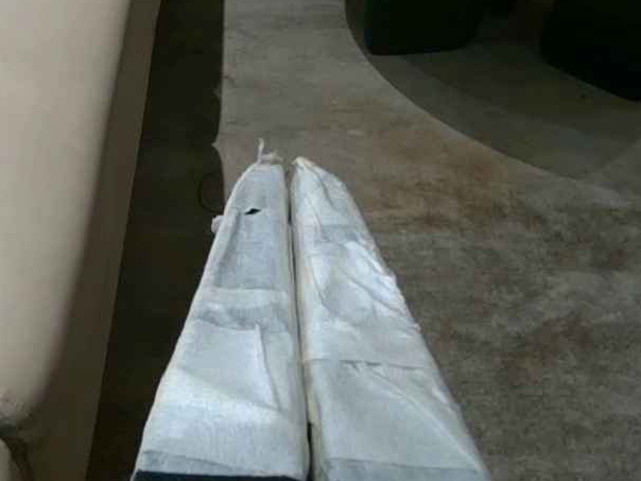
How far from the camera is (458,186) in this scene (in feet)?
3.871

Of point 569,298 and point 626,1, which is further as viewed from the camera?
point 626,1

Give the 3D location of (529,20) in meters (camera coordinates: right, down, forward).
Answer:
(0.451, -0.487, 1.593)

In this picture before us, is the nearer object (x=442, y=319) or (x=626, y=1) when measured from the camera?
(x=442, y=319)

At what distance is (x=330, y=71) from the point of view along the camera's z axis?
137.3cm

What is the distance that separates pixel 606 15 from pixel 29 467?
52.18 inches

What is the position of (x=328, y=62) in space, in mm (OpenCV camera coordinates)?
(10, -358, 1397)

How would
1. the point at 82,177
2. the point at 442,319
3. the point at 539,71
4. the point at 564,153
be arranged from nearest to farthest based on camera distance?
the point at 82,177
the point at 442,319
the point at 564,153
the point at 539,71

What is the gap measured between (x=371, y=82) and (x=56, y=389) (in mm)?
1086

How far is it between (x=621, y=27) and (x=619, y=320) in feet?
2.025

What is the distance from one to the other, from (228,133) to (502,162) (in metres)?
0.474

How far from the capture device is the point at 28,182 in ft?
1.493

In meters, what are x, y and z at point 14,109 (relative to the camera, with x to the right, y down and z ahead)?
(-0.234, -0.099, 0.497)

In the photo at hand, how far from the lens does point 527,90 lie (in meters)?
1.407

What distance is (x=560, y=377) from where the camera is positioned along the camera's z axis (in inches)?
37.21

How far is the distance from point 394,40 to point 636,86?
1.520 ft

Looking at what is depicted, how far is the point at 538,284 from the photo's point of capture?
105.2 centimetres

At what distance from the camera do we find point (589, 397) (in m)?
0.931

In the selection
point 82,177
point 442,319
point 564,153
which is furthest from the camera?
point 564,153

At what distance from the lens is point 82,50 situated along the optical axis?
57.1 centimetres

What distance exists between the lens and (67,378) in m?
0.406

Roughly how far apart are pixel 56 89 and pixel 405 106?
885 mm

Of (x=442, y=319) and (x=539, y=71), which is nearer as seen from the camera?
(x=442, y=319)
